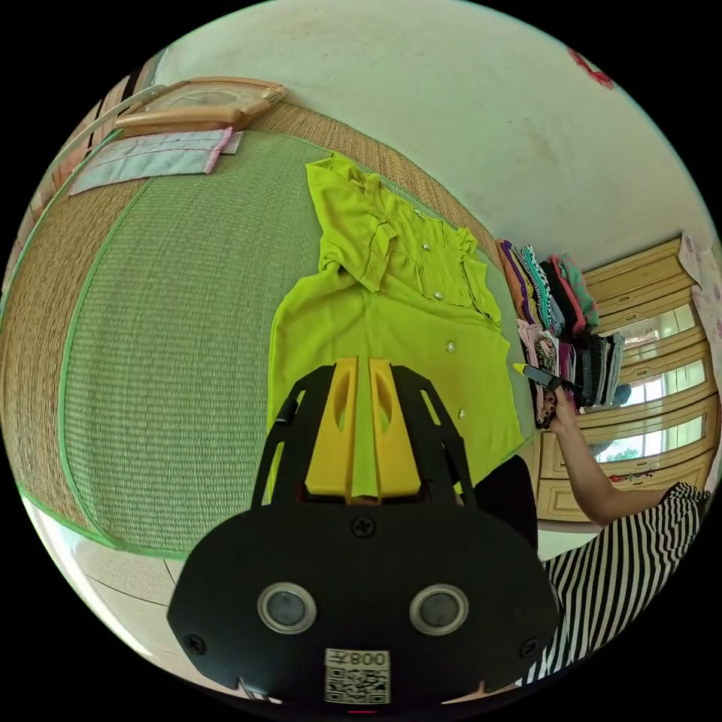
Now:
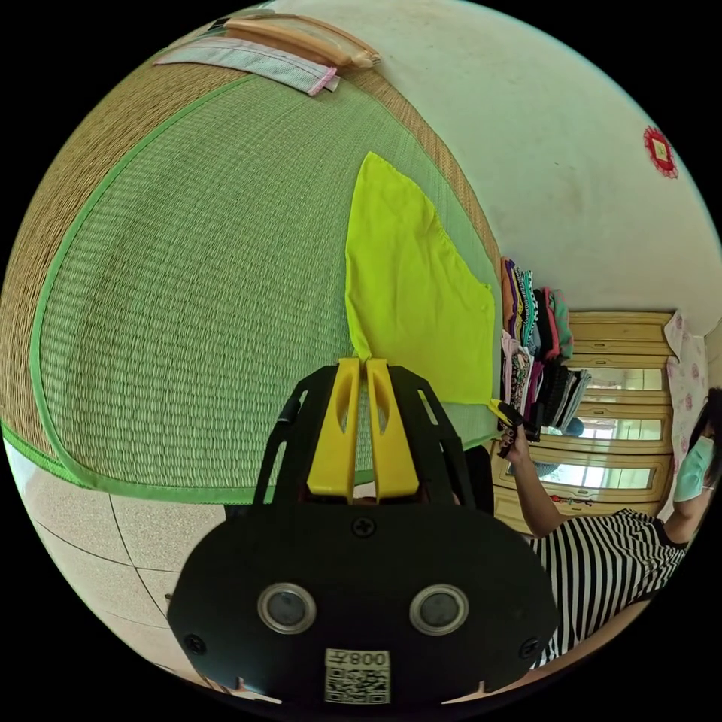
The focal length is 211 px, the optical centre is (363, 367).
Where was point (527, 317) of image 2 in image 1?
[540, 297]
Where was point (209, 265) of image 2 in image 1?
[153, 397]
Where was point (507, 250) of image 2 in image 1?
[499, 232]
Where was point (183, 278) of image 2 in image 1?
[139, 412]
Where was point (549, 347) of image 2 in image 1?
[574, 320]
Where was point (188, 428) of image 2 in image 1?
[173, 515]
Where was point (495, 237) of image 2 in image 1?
[481, 222]
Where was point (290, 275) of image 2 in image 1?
[216, 381]
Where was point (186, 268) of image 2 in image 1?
[139, 403]
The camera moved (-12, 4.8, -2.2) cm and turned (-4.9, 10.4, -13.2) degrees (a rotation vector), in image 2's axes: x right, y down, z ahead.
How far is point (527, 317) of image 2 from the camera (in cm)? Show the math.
In image 1: (540, 297)
Lens distortion: too large to triangulate
Estimated depth ≈ 90.7 cm
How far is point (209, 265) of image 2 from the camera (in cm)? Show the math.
In image 1: (153, 397)
Lens distortion: too large to triangulate
Estimated depth ≈ 13.3 cm
